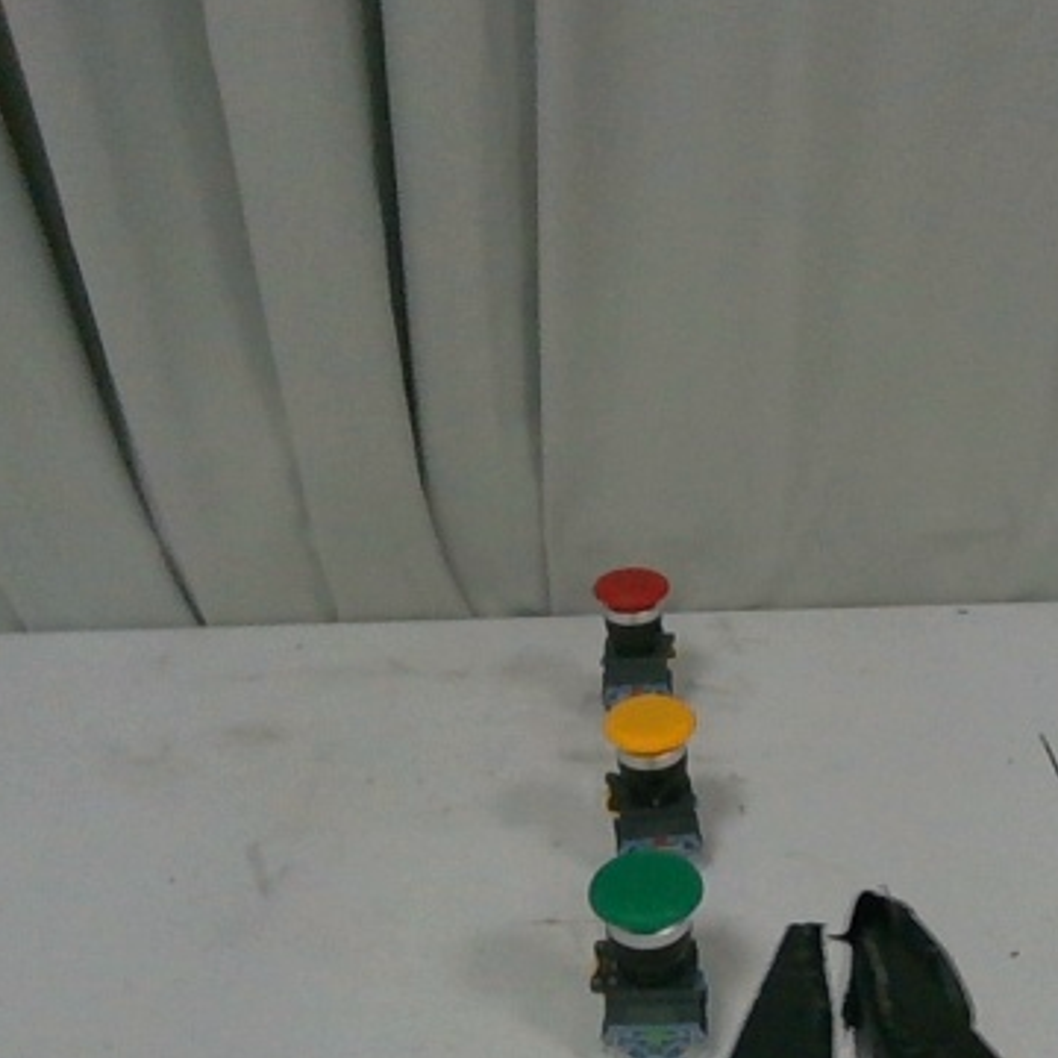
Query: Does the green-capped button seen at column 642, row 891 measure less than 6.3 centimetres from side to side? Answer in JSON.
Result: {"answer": true}
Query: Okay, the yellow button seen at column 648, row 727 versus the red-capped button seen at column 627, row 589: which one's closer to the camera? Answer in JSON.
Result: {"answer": "yellow button"}
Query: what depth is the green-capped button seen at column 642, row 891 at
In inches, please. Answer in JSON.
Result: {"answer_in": 15.2}
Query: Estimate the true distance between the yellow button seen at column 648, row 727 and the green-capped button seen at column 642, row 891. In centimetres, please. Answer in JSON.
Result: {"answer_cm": 10.1}
